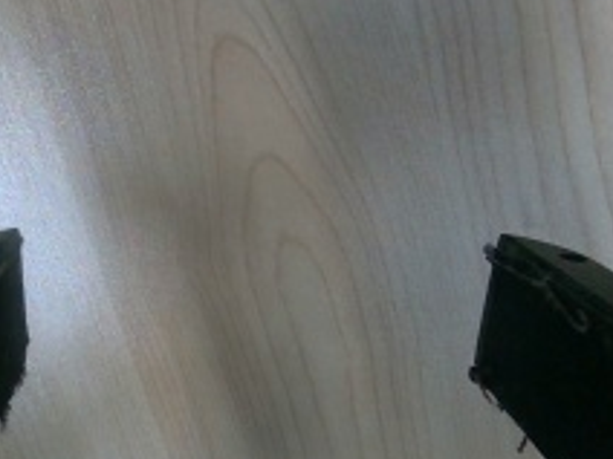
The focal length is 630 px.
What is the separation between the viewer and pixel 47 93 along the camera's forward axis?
14.2cm

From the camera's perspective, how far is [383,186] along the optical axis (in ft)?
0.534

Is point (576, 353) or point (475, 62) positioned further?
point (475, 62)

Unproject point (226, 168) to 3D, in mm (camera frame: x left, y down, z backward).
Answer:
(20, -15, -154)

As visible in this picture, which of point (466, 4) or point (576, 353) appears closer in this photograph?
point (576, 353)

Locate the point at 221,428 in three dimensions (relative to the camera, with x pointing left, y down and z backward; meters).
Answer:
(0.023, 0.053, -0.164)

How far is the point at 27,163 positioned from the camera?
0.143 metres

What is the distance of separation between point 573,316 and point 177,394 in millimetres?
104

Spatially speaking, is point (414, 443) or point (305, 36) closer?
point (305, 36)

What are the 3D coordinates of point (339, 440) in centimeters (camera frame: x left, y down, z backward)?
(-0.8, 5.7, -17.2)

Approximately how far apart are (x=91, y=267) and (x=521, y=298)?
0.324 feet

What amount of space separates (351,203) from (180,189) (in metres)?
0.043

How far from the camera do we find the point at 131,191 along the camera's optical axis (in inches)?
5.89

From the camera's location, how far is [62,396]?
15.4cm

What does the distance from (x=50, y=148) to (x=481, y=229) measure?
110mm

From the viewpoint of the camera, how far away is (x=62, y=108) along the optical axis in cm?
14.3

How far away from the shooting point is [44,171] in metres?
0.144

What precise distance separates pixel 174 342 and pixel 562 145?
109 mm

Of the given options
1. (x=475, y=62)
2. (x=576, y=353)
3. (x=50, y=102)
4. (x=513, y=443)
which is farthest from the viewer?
(x=513, y=443)

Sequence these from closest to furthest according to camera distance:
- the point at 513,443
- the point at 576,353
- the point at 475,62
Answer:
the point at 576,353 < the point at 475,62 < the point at 513,443

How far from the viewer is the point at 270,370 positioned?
0.540 ft

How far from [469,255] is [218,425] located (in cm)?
7.9

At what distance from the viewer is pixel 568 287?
90 millimetres
